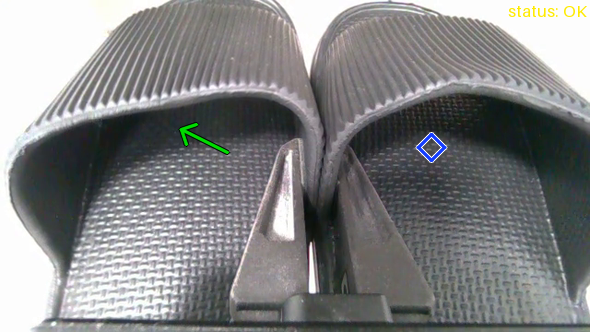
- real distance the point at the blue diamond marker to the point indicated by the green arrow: 12.4 centimeters
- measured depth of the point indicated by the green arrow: 14.1 centimeters
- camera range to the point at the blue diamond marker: 15.3 centimeters
